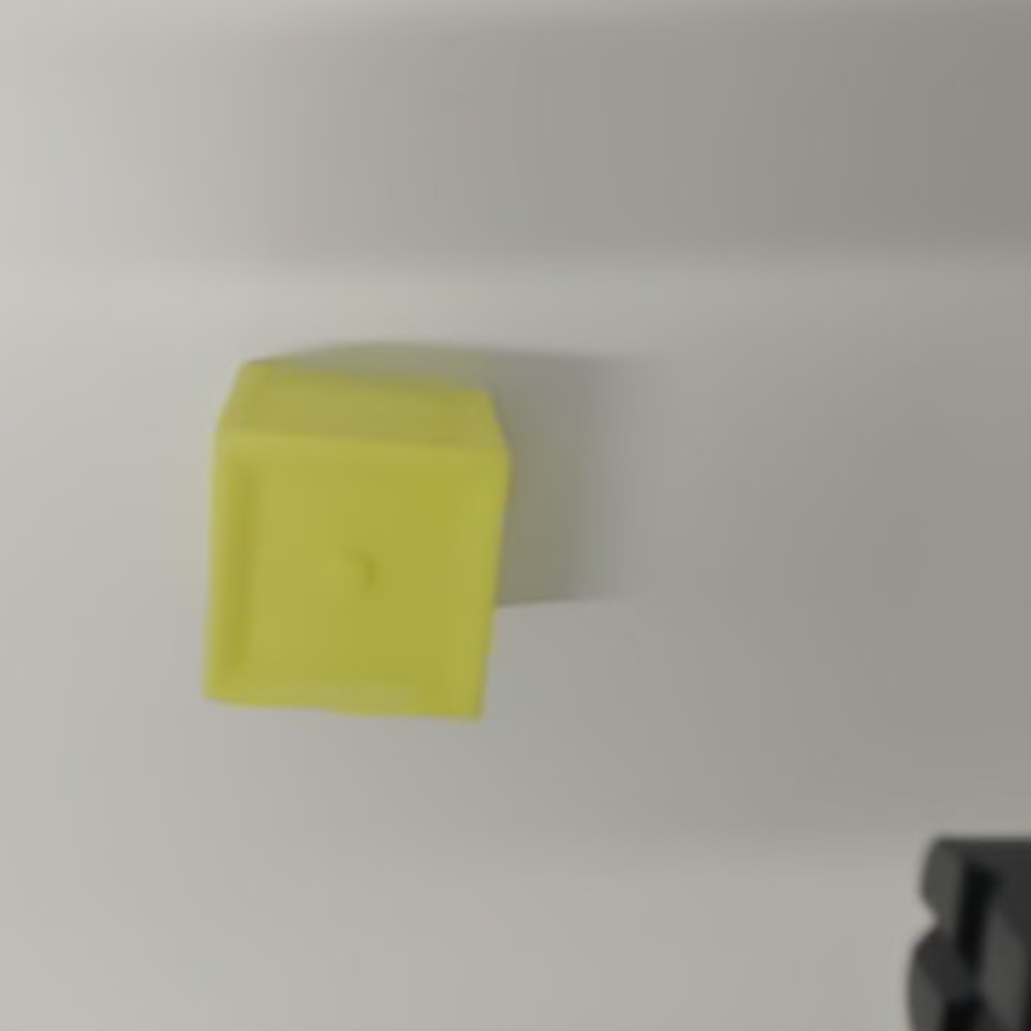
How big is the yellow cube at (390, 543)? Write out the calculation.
Real size ≈ 5.2 cm
Edges: (213, 530), (499, 552)
Size in pixels = √((499 - 213)² + (552 - 530)²) = 287 px
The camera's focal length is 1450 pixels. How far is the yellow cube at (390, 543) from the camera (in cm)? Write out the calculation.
Distance from the camera = focal length × real size / size in pixels = 1450 × 5.2 / 287 = 26.3 cm
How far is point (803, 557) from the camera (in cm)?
32.2
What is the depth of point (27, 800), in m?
0.342
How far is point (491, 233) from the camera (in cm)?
30.1
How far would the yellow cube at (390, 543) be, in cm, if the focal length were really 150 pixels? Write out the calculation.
Distance from the camera = focal length × real size / size in pixels = 150 × 5.2 / 287 = 2.7 cm
